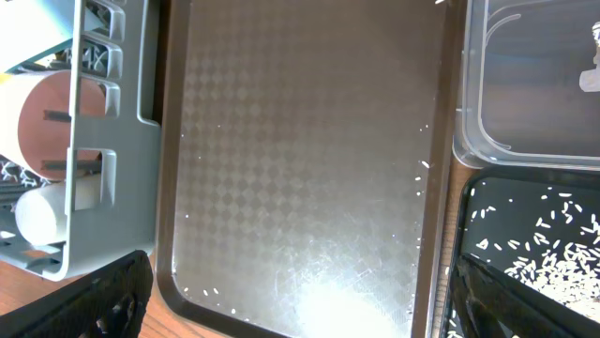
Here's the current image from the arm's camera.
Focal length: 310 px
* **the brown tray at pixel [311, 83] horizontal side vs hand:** Right
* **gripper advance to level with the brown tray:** 0.23 m
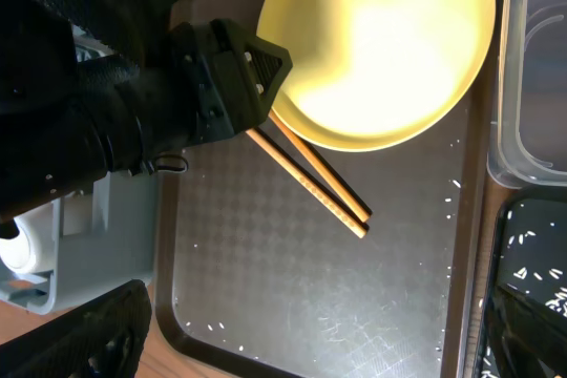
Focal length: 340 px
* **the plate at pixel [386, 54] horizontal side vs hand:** Right
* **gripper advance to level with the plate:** 0.22 m
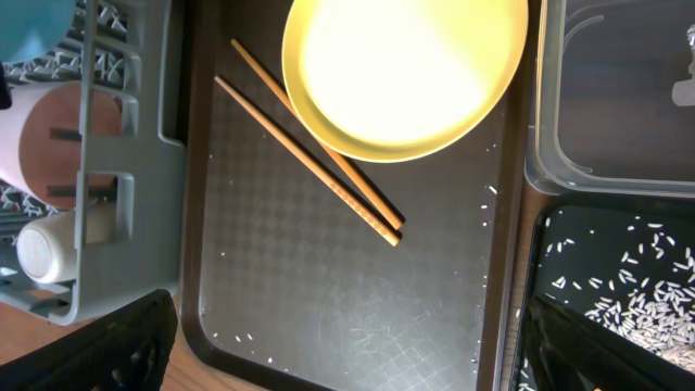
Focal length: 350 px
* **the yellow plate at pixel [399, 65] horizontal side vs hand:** Right
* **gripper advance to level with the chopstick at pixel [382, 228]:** 0.17 m
